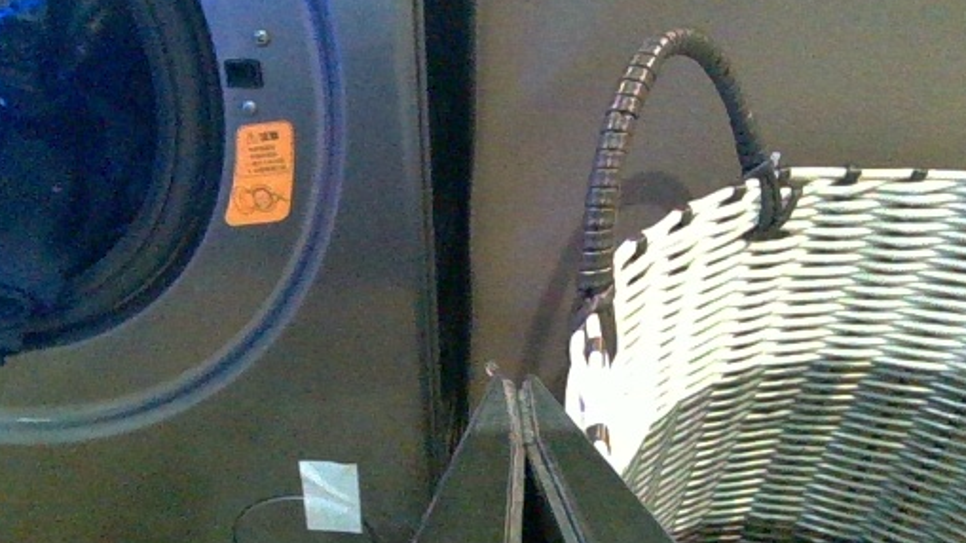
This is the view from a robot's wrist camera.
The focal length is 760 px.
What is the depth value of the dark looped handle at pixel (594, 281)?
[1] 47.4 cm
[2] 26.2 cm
[2]
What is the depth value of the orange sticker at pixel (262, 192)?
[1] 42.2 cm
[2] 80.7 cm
[1]
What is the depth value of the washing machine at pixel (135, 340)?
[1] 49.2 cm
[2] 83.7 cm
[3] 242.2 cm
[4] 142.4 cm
[1]
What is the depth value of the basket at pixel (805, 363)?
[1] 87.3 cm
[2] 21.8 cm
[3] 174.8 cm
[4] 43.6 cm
[4]
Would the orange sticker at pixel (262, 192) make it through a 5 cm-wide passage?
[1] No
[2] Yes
[2]
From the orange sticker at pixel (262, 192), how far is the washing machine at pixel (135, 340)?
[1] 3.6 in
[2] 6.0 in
[2]
